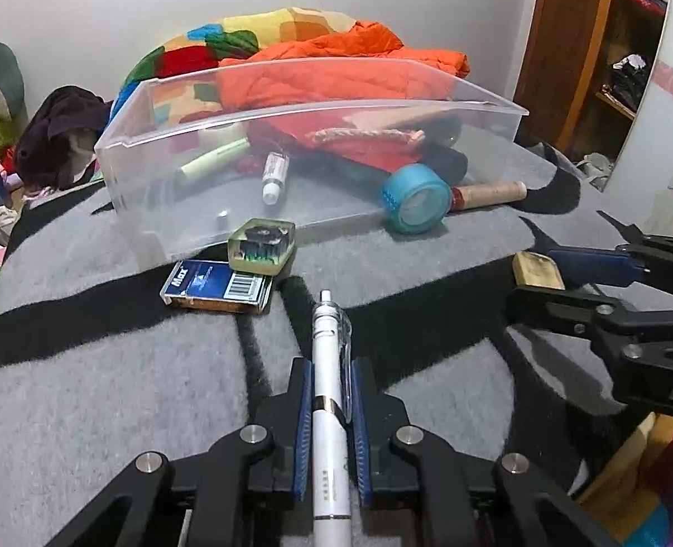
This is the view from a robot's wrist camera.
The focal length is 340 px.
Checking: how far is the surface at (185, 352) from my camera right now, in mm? Close to 133 mm.
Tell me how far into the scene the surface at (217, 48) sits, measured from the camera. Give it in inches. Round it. About 27 in from the camera.
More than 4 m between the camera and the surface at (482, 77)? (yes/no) No
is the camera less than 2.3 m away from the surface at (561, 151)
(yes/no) Yes
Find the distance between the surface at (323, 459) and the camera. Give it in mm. Somewhere near 85 mm.
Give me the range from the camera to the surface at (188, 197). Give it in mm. 155 mm from the camera.
